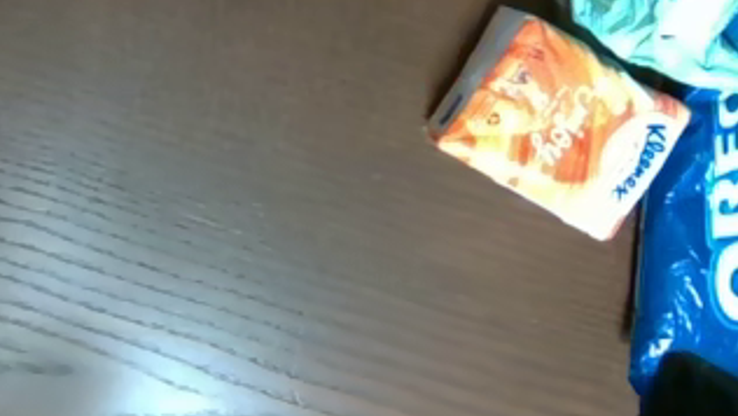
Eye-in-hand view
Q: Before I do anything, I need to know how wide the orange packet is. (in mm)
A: 52
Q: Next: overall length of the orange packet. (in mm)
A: 73
